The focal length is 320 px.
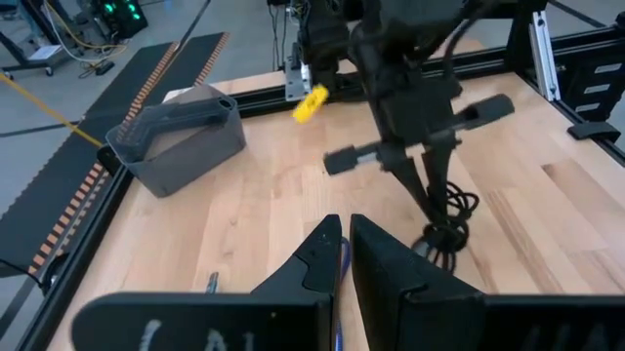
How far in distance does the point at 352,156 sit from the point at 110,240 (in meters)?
0.38

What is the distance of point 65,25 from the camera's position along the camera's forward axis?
351.2 cm

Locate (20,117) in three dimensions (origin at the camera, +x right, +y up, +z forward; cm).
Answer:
(-264.7, 54.7, 281.5)

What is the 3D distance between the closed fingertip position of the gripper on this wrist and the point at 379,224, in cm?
30.5

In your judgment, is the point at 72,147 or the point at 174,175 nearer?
the point at 174,175

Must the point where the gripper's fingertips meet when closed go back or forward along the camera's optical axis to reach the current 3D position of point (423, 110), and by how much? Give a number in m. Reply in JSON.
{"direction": "forward", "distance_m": 0.154}

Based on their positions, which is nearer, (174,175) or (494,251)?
(494,251)

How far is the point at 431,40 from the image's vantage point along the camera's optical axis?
0.821 feet

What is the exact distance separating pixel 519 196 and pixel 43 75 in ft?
15.23

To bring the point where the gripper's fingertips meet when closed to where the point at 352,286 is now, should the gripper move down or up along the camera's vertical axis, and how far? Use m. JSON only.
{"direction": "down", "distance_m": 0.101}

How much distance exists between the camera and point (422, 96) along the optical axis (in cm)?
26.0

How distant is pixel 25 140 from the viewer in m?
2.49

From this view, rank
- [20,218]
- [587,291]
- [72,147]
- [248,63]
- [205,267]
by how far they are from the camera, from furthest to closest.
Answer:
[248,63] > [72,147] > [20,218] > [205,267] > [587,291]

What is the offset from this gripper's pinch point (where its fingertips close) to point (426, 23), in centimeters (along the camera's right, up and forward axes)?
(7.2, 13.3, 12.1)

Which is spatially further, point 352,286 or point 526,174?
point 526,174

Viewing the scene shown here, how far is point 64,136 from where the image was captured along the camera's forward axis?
2.42 meters

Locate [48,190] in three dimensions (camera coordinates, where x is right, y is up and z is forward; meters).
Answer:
(-1.670, -0.077, 1.956)

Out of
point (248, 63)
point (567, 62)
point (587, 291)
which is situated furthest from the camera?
point (248, 63)

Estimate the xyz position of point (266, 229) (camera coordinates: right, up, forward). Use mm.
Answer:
(-66, -69, 427)

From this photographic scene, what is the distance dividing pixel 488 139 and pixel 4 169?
3045 mm

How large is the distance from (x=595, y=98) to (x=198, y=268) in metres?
0.80

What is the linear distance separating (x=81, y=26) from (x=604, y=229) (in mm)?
4918

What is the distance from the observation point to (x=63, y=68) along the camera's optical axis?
351.1 centimetres

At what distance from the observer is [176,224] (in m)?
0.46

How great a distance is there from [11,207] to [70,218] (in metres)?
0.53

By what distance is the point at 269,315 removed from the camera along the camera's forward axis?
0.115 feet

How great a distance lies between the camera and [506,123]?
497 mm
